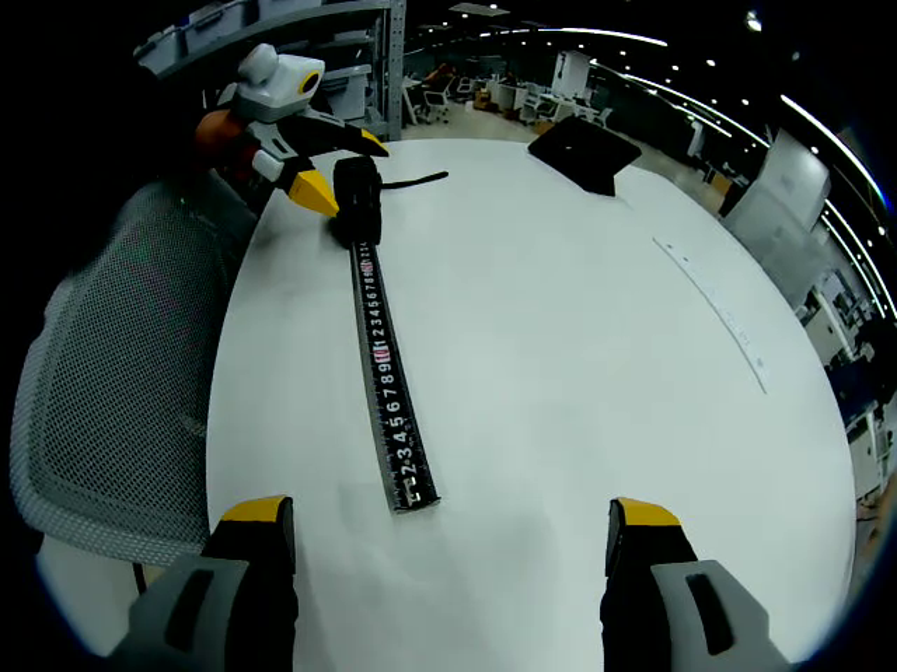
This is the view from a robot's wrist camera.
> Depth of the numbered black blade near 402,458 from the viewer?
about 16.1cm
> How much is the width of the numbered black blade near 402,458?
about 2.5cm
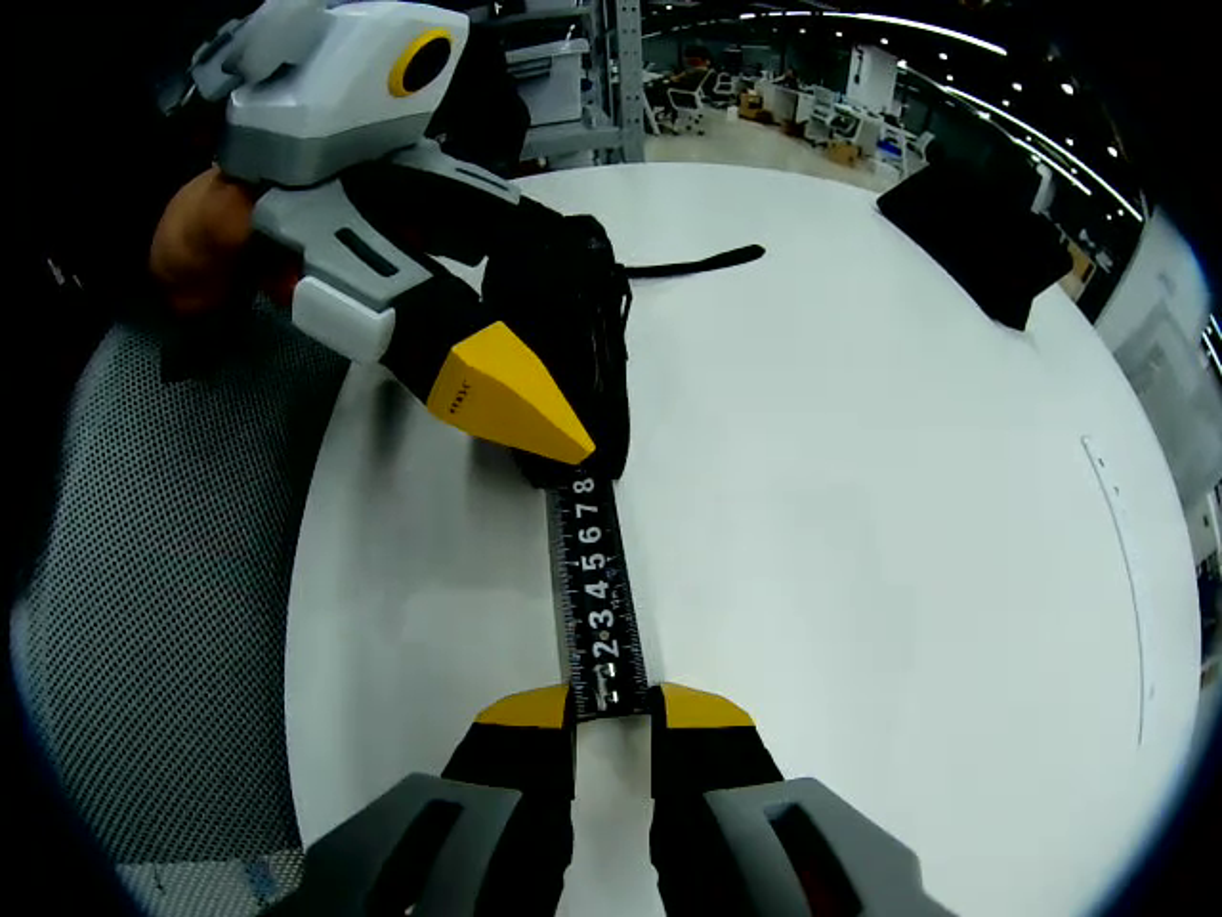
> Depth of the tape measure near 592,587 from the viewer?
about 12.4cm
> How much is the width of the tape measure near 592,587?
about 2.3cm
